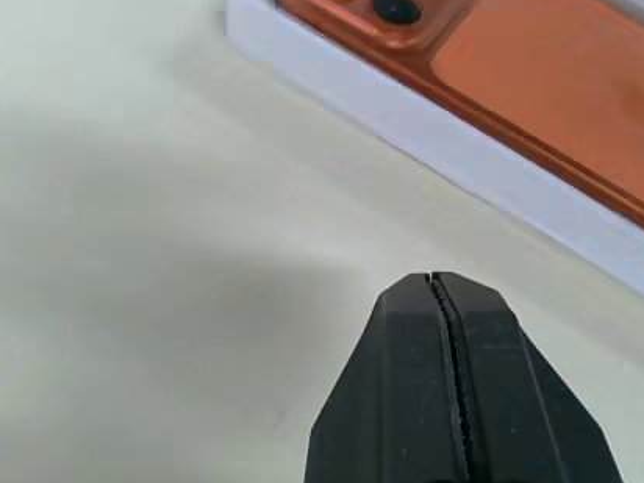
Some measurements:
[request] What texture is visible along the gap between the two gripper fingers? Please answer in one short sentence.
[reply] Small serrated ridges run along the gap between the fingers.
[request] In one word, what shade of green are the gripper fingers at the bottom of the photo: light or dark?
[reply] Black
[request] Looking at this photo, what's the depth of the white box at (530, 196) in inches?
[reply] approximately 6.3 in
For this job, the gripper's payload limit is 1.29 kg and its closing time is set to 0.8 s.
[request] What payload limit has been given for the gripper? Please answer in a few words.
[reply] 1.29 kg
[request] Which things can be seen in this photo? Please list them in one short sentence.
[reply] A black gripper, a pale surface, and a white-sided object with a copper-orange top bearing a dark round piece are in view.
